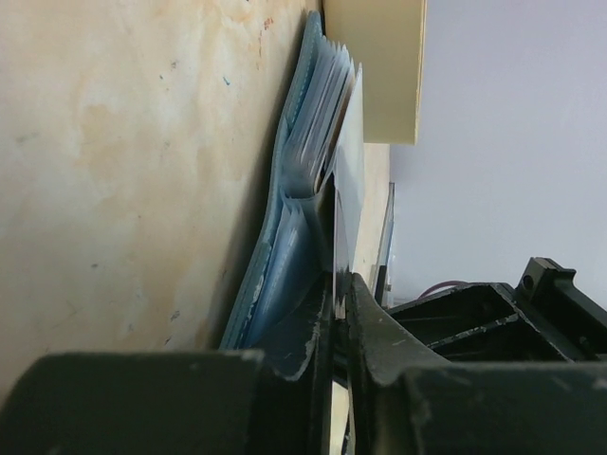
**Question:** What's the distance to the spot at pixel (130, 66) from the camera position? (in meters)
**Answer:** 0.07 m

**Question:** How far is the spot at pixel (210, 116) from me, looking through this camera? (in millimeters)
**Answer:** 93 mm

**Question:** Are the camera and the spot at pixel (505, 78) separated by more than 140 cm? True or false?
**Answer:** False

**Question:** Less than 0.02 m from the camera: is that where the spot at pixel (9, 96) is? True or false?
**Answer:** False

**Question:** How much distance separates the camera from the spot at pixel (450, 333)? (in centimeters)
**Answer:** 16 cm

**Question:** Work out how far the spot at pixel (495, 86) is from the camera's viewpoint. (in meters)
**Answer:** 0.60 m

